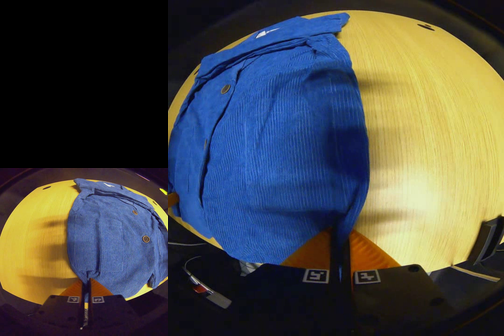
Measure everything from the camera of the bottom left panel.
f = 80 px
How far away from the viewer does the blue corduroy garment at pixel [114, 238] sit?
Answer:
15.7 centimetres
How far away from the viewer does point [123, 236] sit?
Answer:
15.8 centimetres
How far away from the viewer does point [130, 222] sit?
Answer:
16.5 centimetres
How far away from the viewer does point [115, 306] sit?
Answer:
5.2 centimetres
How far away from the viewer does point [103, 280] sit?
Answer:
14.2 centimetres
